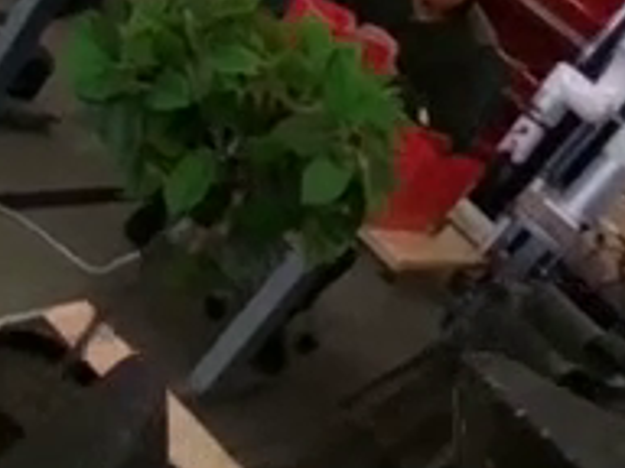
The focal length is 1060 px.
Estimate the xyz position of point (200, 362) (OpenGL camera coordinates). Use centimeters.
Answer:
(-32.4, -36.5, -298.5)

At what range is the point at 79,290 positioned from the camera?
9.605ft

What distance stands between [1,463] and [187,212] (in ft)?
1.870

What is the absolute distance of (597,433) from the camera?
87mm

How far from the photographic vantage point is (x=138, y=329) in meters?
2.960

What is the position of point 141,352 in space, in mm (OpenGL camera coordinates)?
(-472, -326, -2864)

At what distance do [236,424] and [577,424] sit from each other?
2823 mm

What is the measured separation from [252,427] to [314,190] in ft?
7.677

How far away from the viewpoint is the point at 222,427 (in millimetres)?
2796

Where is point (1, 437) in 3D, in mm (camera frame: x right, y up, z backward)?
(-214, -140, -708)

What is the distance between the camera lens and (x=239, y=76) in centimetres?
62.1

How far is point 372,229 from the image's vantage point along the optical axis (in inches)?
91.13

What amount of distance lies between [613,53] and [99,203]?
5.643 feet

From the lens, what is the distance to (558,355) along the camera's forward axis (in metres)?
0.599

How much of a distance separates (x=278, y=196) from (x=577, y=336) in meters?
0.192

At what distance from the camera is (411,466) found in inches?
20.48

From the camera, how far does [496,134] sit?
8.454ft
